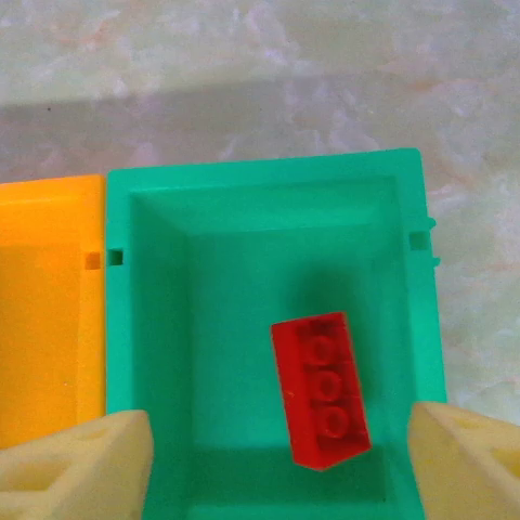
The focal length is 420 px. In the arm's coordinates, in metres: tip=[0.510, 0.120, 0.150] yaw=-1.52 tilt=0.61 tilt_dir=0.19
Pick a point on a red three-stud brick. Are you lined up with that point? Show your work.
Red three-stud brick: pixel (321, 390)
Spot straight below the gripper: (300, 380)
Offset right in the image: about 0.009 m
Offset up in the image: about -0.004 m
Image right, in the arm's axes = (cos(yaw), sin(yaw)) = (cos(-1.52), sin(-1.52)) = (0.051, -0.999)
Image up, in the arm's axes = (-sin(yaw), cos(yaw)) = (0.999, 0.051)
Move = offset right * image right + offset up * image up = 0.009 * (0.051, -0.999) + (-0.004) * (0.999, 0.051) = (-0.004, -0.009) m
Target = tip + move = (0.510, 0.120) + (-0.004, -0.009) = (0.506, 0.111) m
Distance to move = sqrt((-0.004)^2 + (-0.009)^2) = 0.010 m
Lined up (within 0.02 m)? 0.010 < 0.02, so yes
